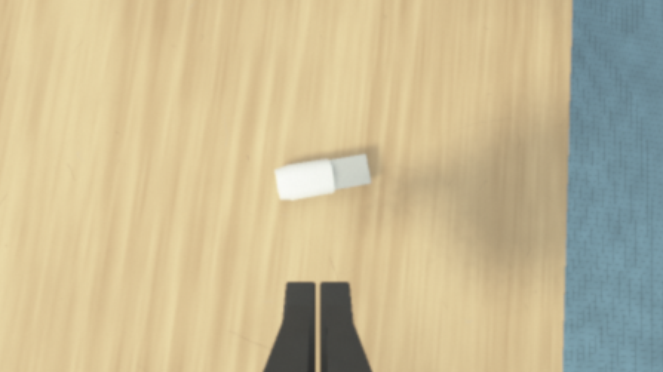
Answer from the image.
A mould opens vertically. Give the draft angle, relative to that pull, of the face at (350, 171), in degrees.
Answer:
90°
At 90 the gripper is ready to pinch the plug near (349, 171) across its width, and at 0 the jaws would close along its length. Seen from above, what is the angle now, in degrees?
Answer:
10°
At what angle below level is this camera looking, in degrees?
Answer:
79°
